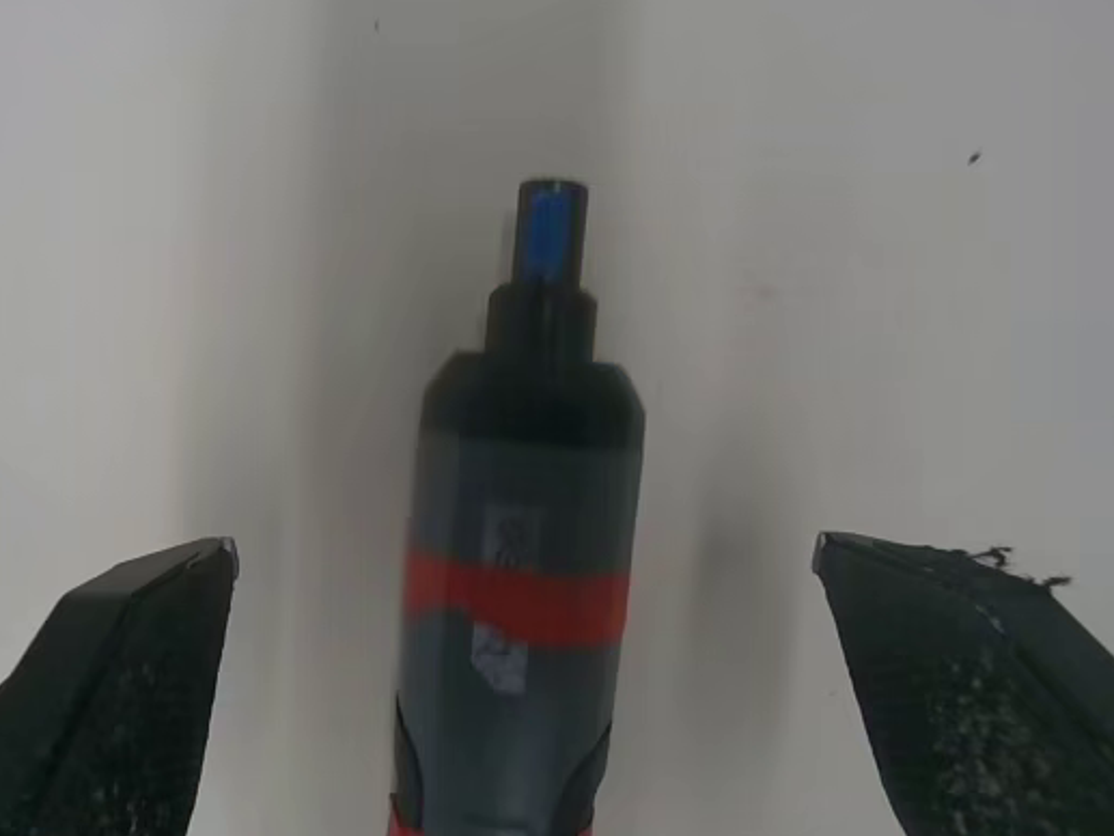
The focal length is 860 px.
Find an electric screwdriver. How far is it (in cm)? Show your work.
Position in the image: (533, 427)
Edge pixels: (406, 584), (625, 601)
Span in pixels = √((625 - 406)² + (601 - 584)²) = 220 px
True span ≈ 3.0 cm
Distance from the camera = focal length × true span / span in pixels = 860 × 3.0 / 220 = 11.7 cm
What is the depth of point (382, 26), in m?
0.13
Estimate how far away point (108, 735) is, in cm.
6.7
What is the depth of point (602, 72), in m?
0.12
